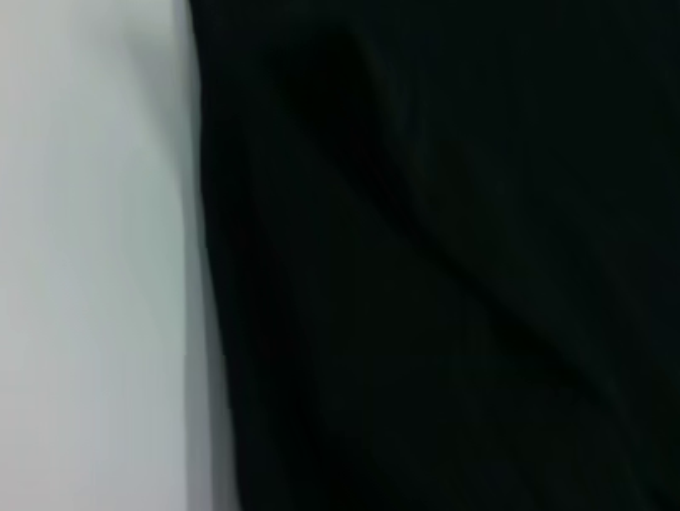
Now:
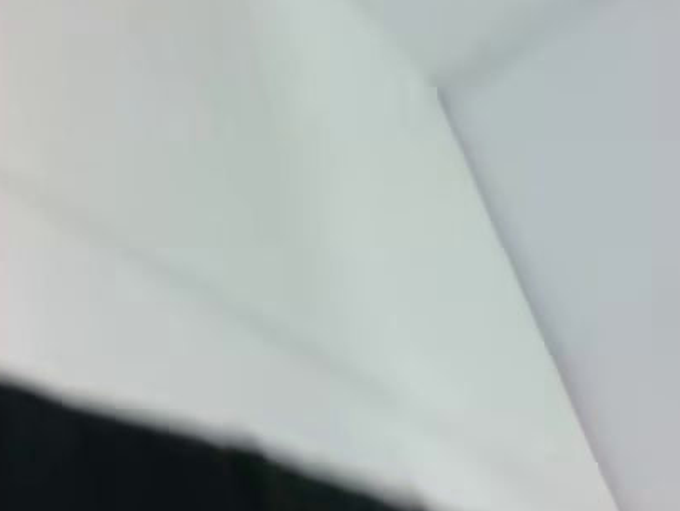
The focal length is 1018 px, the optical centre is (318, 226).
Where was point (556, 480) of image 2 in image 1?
out of view
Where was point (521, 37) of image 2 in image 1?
out of view
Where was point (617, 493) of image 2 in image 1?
out of view
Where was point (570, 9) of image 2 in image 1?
out of view
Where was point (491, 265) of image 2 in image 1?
out of view
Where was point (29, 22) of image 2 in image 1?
out of view
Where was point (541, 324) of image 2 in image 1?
out of view
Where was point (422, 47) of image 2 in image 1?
out of view
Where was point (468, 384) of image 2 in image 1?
out of view
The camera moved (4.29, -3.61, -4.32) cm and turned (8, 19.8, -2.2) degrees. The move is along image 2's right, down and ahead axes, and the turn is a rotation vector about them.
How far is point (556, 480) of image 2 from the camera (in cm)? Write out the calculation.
In image 1: out of view, so can't triangulate
Depth: about 82.2 cm
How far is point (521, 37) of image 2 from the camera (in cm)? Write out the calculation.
In image 1: out of view, so can't triangulate
Depth: about 112.4 cm
